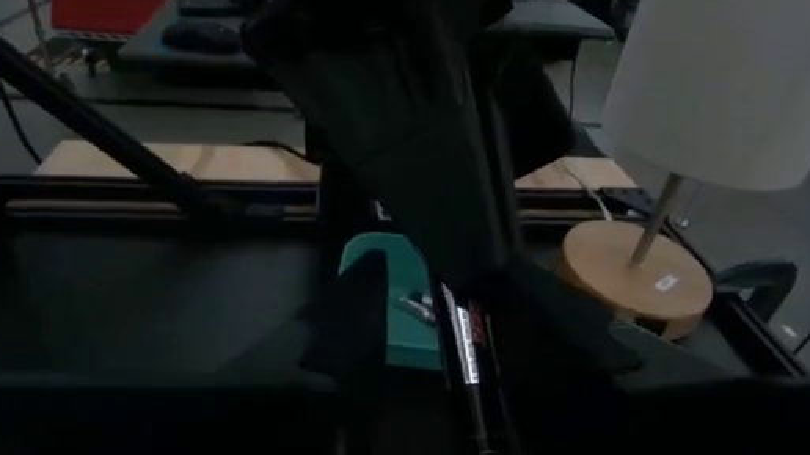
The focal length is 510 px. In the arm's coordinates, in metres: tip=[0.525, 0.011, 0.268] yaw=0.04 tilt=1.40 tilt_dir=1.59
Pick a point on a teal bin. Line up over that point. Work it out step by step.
Teal bin: at (412, 352)
Going straight down, the gripper lands at: (432, 266)
Gap right in the picture: about 0.029 m (as if seen from straight overhead; perspective puts the point's pixel left of the landing spot)
Gap up in the picture: about 0.185 m (as if seen from straight overhead; perspective puts the point's pixel below the landing spot)
Picture right, in the arm's axes = (cos(yaw), sin(yaw)) = (cos(0.04), sin(0.04)) = (0.999, 0.040)
Picture up, in the arm's axes = (-sin(yaw), cos(yaw)) = (-0.040, 0.999)
Move = gap right * picture right + gap up * picture up = 0.029 * (0.999, 0.040) + 0.185 * (-0.040, 0.999) = (0.022, 0.186) m
Target = tip + move = (0.525, 0.011) + (0.022, 0.186) = (0.547, 0.197) m
Length of the move = sqrt(0.022^2 + 0.186^2) = 0.187 m
Lined up before the move (within 0.02 m)? 0.187 >= 0.02, so no
